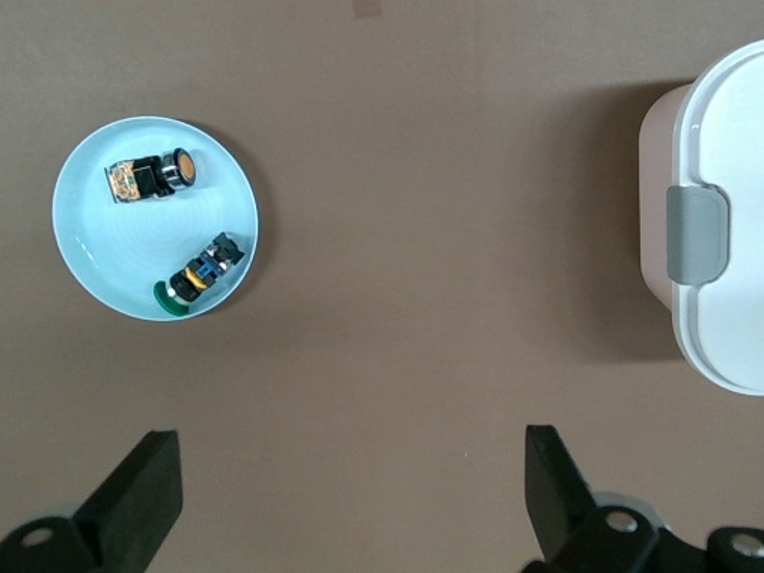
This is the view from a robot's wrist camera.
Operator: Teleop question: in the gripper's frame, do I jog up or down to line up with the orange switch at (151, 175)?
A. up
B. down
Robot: A. up
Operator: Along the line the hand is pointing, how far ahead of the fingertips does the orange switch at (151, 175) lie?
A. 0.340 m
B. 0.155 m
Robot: A. 0.340 m
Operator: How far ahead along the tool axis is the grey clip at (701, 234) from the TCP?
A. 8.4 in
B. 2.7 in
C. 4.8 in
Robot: A. 8.4 in
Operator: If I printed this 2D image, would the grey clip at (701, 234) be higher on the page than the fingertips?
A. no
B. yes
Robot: B. yes
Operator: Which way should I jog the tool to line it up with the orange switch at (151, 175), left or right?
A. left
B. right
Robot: A. left
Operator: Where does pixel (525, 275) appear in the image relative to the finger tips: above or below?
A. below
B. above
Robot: B. above
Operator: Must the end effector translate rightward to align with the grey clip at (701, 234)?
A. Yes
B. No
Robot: A. Yes
